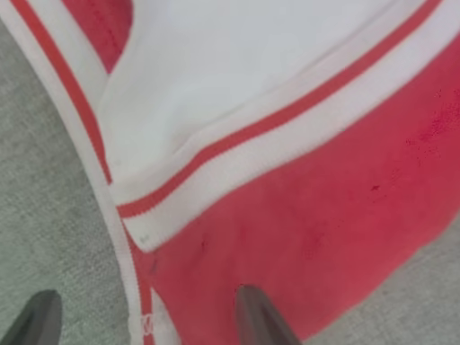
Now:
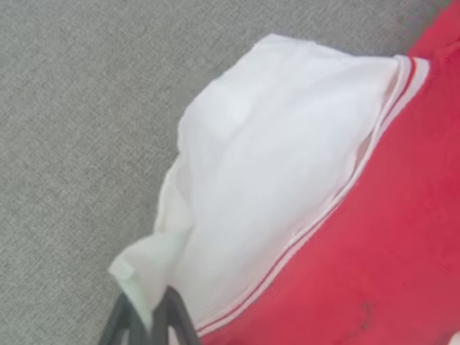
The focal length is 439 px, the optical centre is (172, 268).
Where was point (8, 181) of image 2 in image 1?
out of view
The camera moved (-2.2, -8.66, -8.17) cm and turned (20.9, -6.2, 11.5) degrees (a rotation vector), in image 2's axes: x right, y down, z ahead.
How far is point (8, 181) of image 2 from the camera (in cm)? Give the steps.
In image 1: out of view, so can't triangulate
Depth ≈ 23.8 cm
